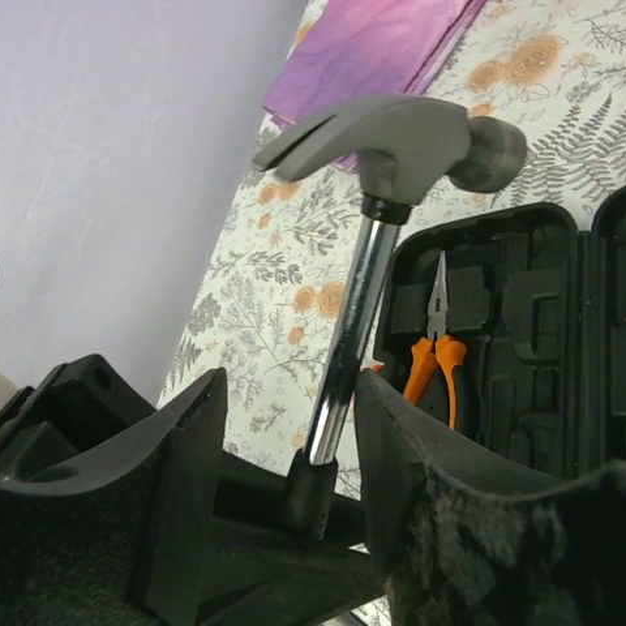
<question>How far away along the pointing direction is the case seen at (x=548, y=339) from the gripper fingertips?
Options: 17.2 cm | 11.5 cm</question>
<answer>11.5 cm</answer>
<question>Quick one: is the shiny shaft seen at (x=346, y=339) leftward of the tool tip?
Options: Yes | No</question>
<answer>No</answer>
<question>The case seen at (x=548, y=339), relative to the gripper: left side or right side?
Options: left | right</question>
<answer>right</answer>
